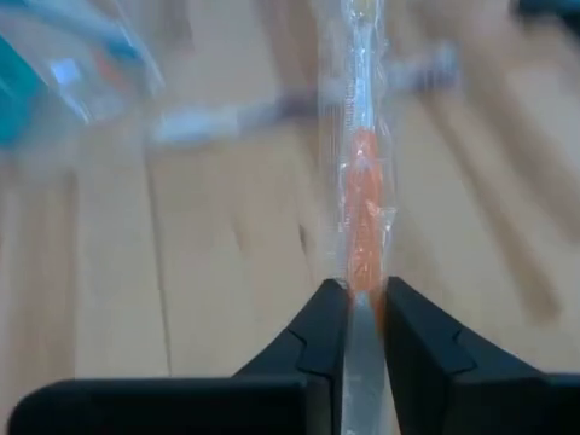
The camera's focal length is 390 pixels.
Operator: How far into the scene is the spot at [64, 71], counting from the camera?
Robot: Close to 304 mm.
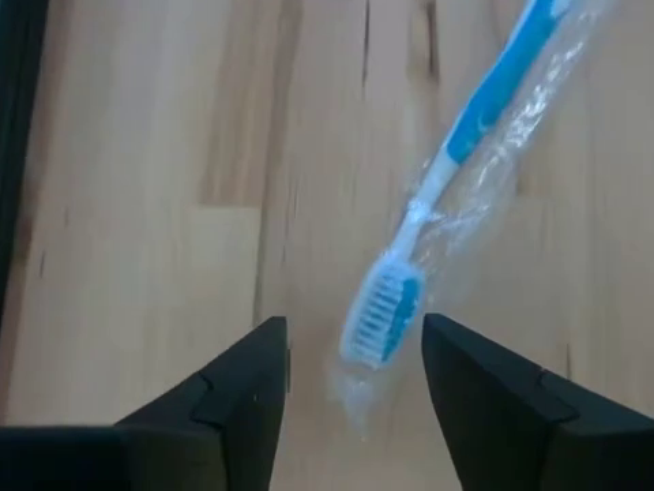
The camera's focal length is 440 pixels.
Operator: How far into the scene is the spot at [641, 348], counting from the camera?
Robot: Close to 119 mm.
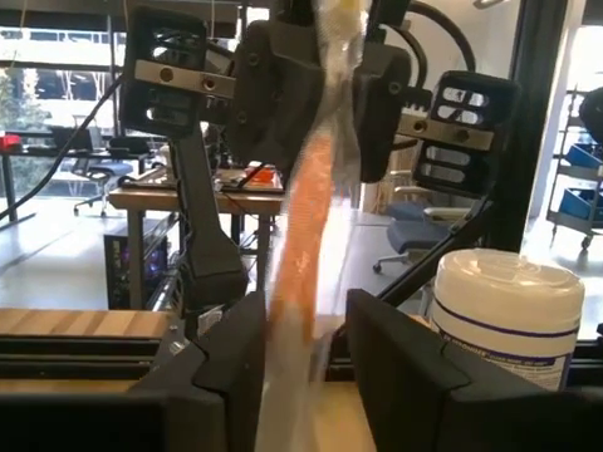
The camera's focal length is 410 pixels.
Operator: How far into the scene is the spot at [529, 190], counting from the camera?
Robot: Close to 486 mm.
